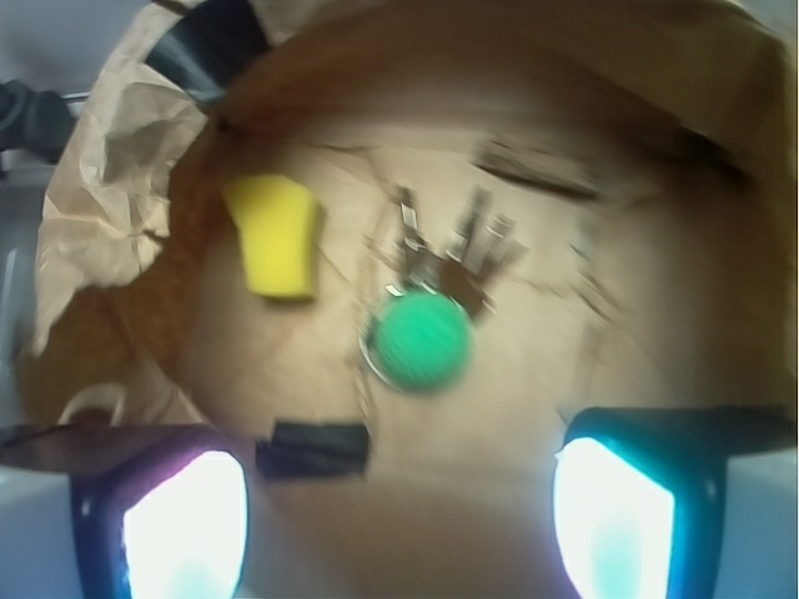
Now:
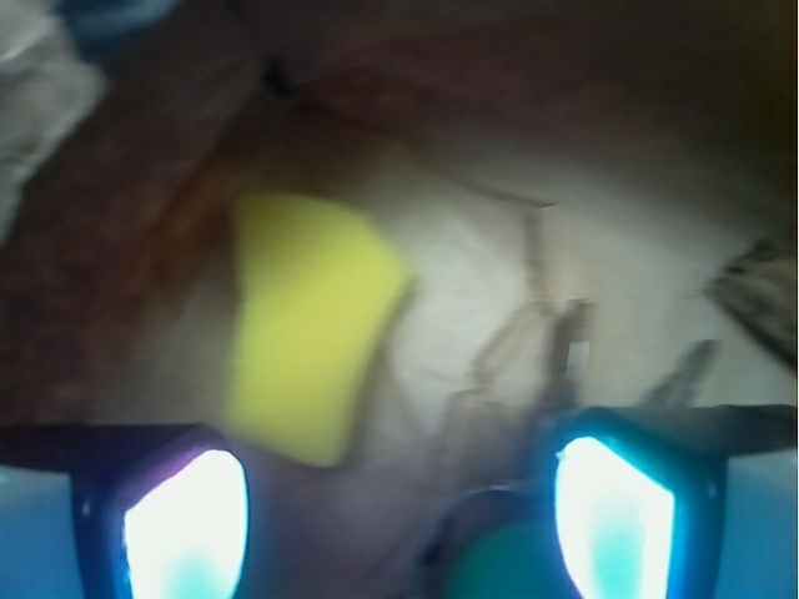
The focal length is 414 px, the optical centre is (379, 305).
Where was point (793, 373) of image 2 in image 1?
[537, 189]
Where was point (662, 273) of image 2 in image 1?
[447, 162]
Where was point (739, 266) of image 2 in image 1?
[488, 143]
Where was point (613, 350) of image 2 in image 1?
[432, 210]
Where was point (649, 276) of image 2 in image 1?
[441, 165]
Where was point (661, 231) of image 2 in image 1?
[439, 140]
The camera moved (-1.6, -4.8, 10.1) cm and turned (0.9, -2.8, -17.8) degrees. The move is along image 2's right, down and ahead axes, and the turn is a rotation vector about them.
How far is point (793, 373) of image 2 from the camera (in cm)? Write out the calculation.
Match in image 1: (537, 189)
Lens distortion: too large to triangulate
Depth by eye ≈ 10.9 cm
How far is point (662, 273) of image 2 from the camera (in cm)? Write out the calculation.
Match in image 1: (447, 162)
Lens distortion: too large to triangulate
Depth by eye ≈ 11.9 cm
